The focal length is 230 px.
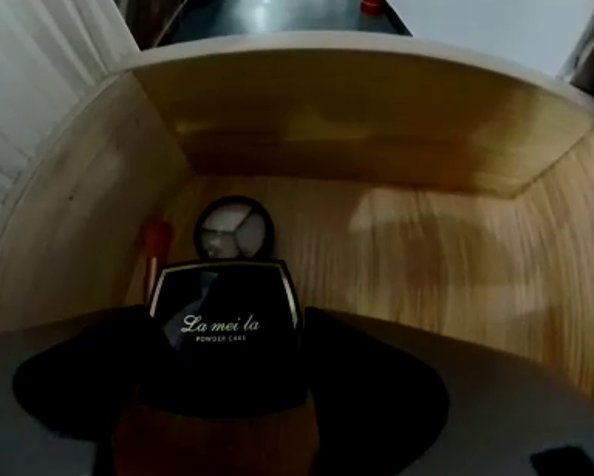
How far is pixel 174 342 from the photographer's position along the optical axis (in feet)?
0.309

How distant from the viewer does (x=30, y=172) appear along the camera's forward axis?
2.10 inches

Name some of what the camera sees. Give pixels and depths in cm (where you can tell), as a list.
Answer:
- red tube [152,251]
- black powder compact [225,323]
- round palette [234,226]
- open drawer [376,141]: 12.9 cm

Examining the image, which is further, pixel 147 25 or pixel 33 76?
pixel 147 25

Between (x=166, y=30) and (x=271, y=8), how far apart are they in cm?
73.5

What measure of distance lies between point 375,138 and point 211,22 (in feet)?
5.639

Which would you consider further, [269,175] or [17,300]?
[269,175]

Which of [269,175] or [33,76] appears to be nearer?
[33,76]

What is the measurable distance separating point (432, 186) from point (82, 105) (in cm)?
22.0

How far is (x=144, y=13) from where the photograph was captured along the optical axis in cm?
64.9

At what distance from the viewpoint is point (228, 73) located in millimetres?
87

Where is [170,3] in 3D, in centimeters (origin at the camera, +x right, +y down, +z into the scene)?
(-65.2, -142.0, 83.1)

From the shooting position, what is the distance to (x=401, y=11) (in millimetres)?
928

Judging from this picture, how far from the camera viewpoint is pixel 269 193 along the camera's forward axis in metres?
0.158

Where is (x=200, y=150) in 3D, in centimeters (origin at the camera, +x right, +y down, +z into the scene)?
(-6.4, -5.9, 14.0)

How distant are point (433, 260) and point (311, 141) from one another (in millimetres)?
106

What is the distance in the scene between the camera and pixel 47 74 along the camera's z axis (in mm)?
45

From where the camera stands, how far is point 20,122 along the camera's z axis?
0.146ft
